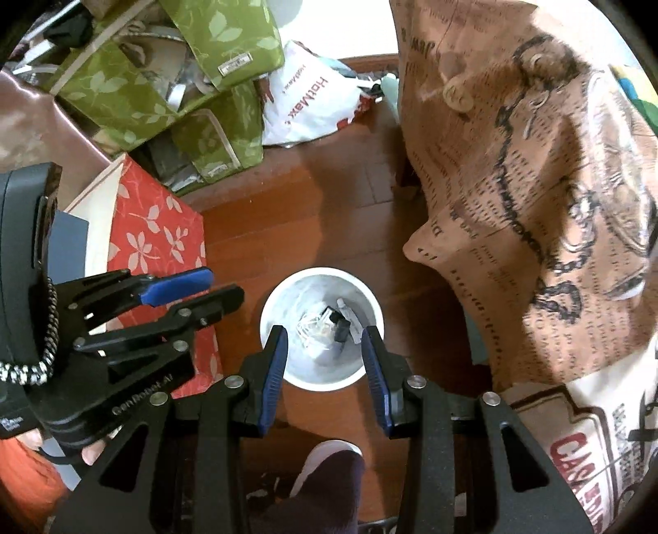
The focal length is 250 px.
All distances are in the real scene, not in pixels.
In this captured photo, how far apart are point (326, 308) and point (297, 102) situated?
53.6 cm

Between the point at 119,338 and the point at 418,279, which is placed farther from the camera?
the point at 418,279

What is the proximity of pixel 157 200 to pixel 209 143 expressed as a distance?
21.8cm

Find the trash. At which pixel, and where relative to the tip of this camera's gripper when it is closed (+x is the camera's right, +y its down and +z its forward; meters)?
[332,330], offset (0.023, 0.086, 0.390)

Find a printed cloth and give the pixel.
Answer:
[535,185]

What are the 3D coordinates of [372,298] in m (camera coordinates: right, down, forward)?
(0.075, 0.038, 0.361)

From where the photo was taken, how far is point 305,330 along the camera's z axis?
20.70 inches

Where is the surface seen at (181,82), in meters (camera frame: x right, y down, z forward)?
(-0.263, -0.357, 0.321)

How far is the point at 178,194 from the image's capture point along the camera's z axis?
0.705 meters

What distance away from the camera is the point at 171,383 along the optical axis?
0.082 meters

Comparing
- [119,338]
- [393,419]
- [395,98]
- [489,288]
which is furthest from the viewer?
[395,98]

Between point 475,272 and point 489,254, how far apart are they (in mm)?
29

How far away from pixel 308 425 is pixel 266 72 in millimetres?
718

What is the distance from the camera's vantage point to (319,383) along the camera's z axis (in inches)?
14.05

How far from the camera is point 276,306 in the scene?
0.403 meters

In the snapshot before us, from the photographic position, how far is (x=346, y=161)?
0.644 meters

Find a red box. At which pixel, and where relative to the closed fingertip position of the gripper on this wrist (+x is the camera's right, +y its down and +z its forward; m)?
(161,230), offset (-0.337, -0.123, 0.323)

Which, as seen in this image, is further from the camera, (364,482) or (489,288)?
(364,482)

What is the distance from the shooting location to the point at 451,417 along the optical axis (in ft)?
0.199

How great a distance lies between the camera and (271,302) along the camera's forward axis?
1.277 ft
